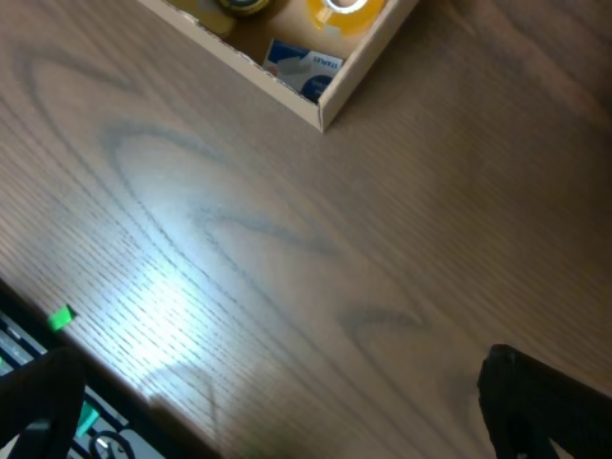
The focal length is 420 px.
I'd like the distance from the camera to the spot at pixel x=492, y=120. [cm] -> Roughly 30.0 centimetres from the viewpoint.
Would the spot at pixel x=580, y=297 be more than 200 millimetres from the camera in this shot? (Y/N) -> Y
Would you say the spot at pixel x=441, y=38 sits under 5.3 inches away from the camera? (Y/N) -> N
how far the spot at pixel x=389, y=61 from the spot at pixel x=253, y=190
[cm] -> My estimate is 13.5 centimetres.
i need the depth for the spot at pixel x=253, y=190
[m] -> I'd say 0.313 metres.
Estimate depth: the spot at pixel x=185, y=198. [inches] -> Maybe 12.4 inches.
